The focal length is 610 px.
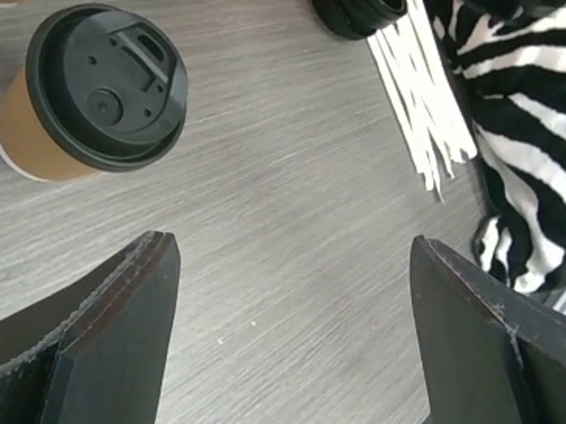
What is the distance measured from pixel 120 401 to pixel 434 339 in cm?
6.0

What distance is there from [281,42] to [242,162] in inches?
5.38

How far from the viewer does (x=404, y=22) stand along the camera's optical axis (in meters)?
0.70

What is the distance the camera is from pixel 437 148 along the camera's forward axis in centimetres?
70.8

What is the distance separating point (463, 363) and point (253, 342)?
378 mm

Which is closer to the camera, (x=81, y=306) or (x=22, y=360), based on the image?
(x=22, y=360)

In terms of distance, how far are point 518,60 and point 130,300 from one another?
0.69 metres

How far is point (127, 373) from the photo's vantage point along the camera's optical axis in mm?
109

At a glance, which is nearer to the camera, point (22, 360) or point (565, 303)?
point (22, 360)

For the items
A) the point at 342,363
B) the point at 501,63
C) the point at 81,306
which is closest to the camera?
the point at 81,306

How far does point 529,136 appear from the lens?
0.71 meters

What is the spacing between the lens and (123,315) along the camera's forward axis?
0.11 metres

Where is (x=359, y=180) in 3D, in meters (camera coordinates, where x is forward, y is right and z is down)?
(0.600, 0.075, -0.032)

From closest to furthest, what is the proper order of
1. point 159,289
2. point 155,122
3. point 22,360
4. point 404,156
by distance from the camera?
point 22,360 < point 159,289 < point 155,122 < point 404,156

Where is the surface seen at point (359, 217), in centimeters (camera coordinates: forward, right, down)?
(58.8, 7.4, 0.5)

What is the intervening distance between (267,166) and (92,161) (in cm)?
22.7

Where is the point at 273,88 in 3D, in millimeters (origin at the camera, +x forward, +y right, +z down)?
(542, -8, -111)

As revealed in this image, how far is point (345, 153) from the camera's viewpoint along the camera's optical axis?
1.946ft

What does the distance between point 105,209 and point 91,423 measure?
327 millimetres

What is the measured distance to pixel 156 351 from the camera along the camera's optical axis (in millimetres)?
132

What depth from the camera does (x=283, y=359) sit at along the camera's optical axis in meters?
0.49

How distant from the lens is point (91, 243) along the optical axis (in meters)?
0.39

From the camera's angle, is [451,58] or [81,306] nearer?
[81,306]
